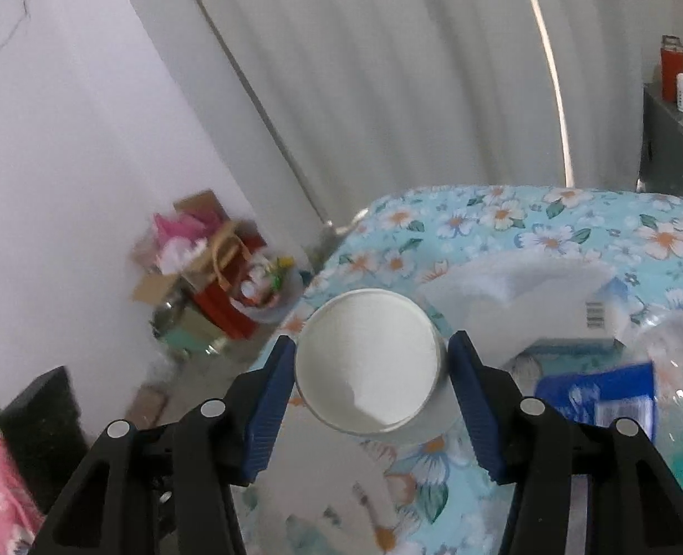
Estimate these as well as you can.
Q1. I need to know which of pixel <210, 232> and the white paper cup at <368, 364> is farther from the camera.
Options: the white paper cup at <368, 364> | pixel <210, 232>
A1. pixel <210, 232>

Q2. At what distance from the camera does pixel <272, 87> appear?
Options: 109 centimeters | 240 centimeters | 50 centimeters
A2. 109 centimeters

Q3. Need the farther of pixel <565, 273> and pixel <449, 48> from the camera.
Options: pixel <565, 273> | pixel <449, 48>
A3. pixel <449, 48>

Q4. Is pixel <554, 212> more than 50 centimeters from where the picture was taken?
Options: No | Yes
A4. No

